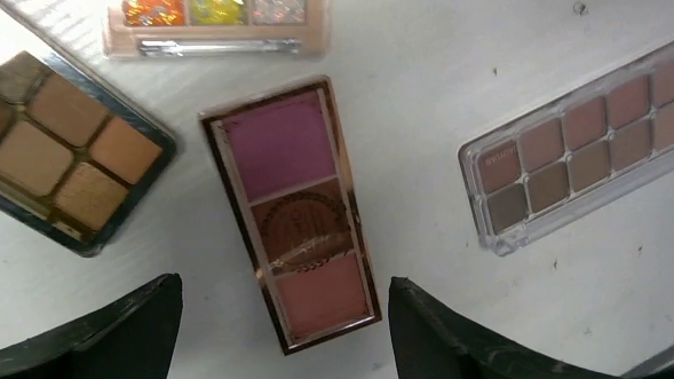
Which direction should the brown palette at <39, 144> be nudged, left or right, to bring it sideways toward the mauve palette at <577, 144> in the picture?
Right
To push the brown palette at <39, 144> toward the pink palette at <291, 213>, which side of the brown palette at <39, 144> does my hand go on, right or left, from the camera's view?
Left
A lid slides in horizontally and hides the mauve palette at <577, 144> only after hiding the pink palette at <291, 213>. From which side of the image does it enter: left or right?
Left
